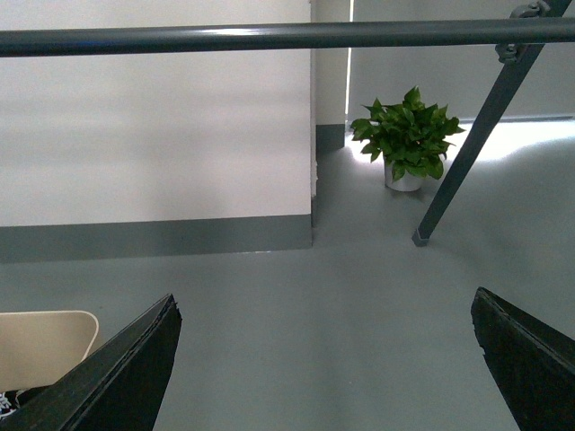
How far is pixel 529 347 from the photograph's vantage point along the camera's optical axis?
0.08 metres

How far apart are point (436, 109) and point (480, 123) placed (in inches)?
26.56

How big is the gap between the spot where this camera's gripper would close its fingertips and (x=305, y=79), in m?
0.83

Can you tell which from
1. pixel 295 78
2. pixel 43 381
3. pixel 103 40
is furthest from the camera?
pixel 295 78

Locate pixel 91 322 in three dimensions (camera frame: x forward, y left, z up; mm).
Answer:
(536, 297, -155)

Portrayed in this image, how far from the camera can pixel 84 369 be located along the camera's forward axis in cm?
7.0

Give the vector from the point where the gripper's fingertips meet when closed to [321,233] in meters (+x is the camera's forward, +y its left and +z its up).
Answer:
(1.088, -0.102, -0.021)

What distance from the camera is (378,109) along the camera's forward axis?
141.4 cm

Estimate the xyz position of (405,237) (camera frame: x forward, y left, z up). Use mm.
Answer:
(1161, -382, -57)

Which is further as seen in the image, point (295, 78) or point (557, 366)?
point (295, 78)

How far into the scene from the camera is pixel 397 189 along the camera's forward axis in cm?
145.3

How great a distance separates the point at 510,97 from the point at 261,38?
0.53 m

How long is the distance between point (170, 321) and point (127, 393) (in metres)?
0.02

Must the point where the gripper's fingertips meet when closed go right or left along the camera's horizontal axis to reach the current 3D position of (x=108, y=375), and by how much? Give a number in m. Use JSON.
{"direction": "left", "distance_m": 0.042}

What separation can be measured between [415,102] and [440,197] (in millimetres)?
586

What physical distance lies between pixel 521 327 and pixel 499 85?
28.26 inches

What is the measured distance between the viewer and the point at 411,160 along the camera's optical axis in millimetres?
1295

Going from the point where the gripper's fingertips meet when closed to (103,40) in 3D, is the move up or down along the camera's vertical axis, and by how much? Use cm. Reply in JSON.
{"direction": "up", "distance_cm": 21.0}

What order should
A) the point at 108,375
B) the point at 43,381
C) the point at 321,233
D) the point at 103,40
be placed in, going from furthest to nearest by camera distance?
the point at 321,233, the point at 43,381, the point at 103,40, the point at 108,375

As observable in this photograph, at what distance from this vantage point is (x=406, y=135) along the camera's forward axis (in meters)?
1.30

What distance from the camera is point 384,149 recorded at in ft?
4.37

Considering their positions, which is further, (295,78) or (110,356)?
(295,78)

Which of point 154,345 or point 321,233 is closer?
point 154,345

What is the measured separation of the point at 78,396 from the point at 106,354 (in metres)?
0.01

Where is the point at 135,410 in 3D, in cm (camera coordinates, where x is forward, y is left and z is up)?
(7.6, 3.3, -4.1)

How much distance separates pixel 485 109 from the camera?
700 millimetres

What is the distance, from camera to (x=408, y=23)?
0.39 m
